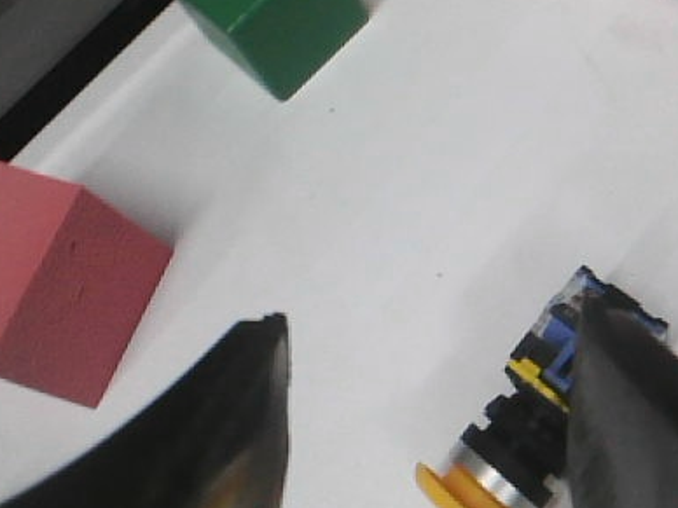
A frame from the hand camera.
point (477, 227) depth (from camera) - 29 centimeters
point (390, 116) depth estimate - 32 centimeters
point (390, 116) distance from point (318, 365) - 10 centimeters
Euclidean distance point (462, 301) to point (528, 290) - 2 centimeters
point (154, 243) camera depth - 32 centimeters
point (462, 301) depth estimate - 28 centimeters
